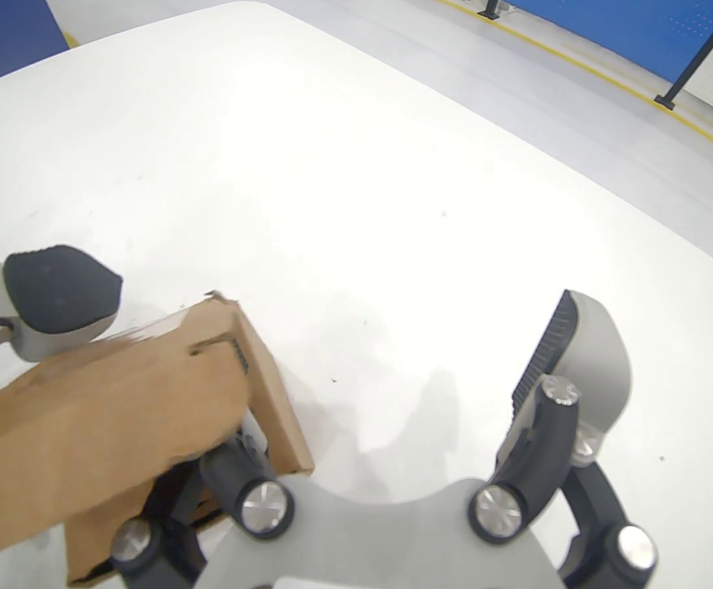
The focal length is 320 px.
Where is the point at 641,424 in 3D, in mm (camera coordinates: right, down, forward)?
(208, 95, 211)

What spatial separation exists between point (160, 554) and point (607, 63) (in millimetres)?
3418

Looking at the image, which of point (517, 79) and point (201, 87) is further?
point (517, 79)

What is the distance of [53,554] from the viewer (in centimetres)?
15.1

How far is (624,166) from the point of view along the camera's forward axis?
1571mm

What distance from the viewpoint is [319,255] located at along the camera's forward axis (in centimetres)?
26.2

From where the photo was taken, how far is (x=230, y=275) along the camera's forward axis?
24.6 cm

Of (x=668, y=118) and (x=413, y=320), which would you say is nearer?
(x=413, y=320)

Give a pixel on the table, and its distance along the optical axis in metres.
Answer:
(341, 159), 0.327 metres

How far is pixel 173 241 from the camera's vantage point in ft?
0.843

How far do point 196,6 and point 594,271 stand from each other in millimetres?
3027

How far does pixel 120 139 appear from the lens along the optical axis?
31.3 cm

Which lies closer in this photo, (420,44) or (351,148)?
(351,148)

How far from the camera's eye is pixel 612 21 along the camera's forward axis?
1988mm

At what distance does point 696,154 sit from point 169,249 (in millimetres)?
2801

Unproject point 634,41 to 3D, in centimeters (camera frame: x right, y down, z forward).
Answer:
(195.1, -178.1, 195.9)

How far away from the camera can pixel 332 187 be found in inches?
12.00

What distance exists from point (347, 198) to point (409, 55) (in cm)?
226.9
